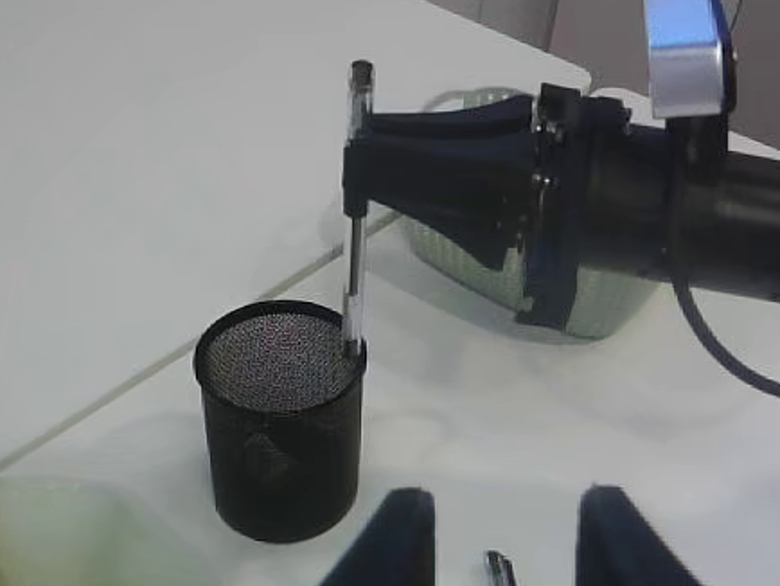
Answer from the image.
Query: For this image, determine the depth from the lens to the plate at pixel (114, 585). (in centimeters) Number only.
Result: 41.3
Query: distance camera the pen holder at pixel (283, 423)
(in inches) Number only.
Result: 16.3
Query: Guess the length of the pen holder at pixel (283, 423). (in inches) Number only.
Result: 5.1
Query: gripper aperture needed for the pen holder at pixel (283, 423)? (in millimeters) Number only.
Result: 75
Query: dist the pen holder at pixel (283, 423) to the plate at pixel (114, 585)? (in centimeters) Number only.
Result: 10.8
